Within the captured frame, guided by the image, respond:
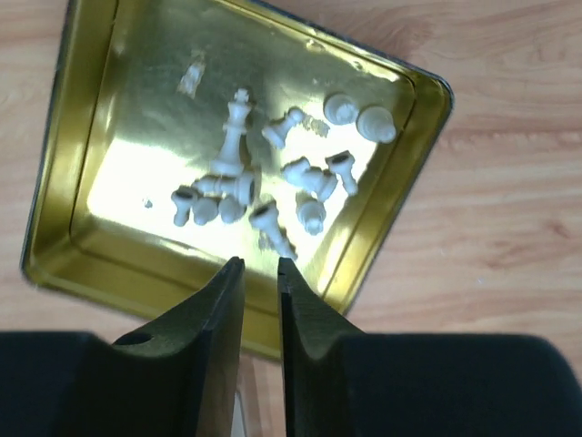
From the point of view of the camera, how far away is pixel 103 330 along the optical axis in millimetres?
272

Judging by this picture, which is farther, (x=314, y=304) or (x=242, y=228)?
(x=242, y=228)

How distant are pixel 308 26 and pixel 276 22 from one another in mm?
24

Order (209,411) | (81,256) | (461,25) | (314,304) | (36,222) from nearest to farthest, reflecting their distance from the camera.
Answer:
(209,411), (314,304), (36,222), (461,25), (81,256)

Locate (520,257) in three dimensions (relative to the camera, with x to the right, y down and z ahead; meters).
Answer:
(0.151, 0.026, 0.262)

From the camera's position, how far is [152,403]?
50mm

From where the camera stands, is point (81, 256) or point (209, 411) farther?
point (81, 256)

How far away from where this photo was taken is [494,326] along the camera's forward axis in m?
0.28

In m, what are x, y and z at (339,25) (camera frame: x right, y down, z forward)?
(0.026, -0.104, 0.212)

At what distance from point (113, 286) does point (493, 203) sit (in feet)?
0.78

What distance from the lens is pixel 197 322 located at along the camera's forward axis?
0.08m

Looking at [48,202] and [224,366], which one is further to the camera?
[48,202]

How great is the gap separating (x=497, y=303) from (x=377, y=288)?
85 millimetres

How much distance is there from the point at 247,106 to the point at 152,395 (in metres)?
0.19

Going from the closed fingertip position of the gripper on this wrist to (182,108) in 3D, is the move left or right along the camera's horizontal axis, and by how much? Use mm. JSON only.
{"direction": "left", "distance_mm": 51}

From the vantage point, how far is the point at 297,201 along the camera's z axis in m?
0.24

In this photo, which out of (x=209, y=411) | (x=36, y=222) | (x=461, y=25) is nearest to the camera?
(x=209, y=411)

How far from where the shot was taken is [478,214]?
0.25 m

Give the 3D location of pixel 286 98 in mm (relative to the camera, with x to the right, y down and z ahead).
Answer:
(-2, -68, 221)

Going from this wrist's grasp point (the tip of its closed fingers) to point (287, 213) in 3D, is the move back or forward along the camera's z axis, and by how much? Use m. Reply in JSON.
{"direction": "forward", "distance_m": 0.092}

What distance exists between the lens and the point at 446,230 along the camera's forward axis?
0.835ft

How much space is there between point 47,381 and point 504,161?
0.26 meters

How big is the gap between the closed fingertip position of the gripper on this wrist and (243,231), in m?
0.10

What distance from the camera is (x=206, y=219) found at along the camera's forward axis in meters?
0.24

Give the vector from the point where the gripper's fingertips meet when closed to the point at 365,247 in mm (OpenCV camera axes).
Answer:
(54, -2, 79)

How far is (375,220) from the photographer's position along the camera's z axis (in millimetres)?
229

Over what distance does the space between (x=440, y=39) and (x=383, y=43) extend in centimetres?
3.1
